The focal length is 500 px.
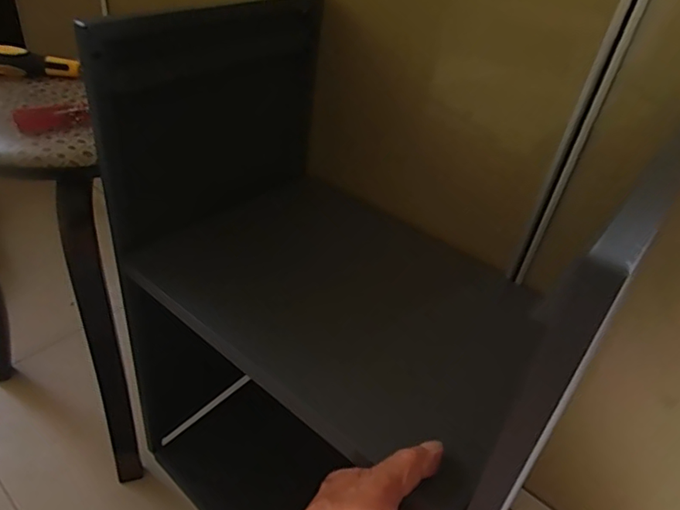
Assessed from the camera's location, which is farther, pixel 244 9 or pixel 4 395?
pixel 4 395

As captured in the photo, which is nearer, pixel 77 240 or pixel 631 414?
pixel 77 240

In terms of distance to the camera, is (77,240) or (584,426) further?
(584,426)

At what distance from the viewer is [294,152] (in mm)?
614

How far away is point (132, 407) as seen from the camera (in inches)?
25.35

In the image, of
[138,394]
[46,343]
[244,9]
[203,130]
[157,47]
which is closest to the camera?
[157,47]

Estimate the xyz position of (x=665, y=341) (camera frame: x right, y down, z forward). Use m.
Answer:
(0.574, 0.151, 0.942)

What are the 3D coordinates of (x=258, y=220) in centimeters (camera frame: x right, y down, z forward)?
(-10.4, -4.4, 62.8)

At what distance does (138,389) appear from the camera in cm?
64.4

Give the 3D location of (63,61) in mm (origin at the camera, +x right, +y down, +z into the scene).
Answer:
(-325, -228, 561)

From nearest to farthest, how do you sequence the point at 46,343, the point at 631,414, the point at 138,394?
1. the point at 138,394
2. the point at 46,343
3. the point at 631,414

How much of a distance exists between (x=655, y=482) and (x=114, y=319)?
873mm

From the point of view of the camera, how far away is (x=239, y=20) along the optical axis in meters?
0.460

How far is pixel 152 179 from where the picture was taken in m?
0.491

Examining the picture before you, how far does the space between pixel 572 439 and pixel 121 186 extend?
887mm

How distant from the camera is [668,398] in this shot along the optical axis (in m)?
0.907

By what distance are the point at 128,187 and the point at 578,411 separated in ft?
2.898

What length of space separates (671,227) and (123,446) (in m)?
1.006

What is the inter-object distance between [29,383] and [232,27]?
64.9cm

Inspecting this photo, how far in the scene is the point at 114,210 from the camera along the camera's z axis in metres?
0.469

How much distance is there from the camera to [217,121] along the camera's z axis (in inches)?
20.22

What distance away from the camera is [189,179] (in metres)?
0.529

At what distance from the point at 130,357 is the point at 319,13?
0.461m
